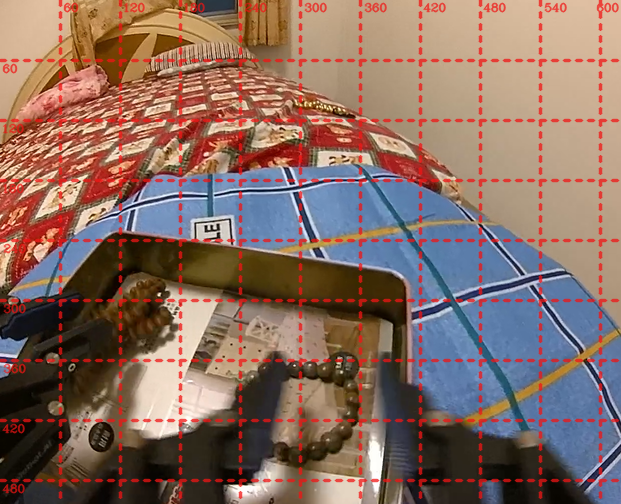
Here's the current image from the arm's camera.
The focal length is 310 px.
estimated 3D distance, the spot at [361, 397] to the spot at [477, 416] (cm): 6.8
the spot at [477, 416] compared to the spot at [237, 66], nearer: spot at [477, 416]
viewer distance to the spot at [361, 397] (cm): 14.4
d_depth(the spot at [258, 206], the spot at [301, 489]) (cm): 15.8
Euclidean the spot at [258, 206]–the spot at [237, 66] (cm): 165.6
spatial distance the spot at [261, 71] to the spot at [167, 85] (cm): 48.3
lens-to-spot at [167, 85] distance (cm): 113.8
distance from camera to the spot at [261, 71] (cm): 136.6
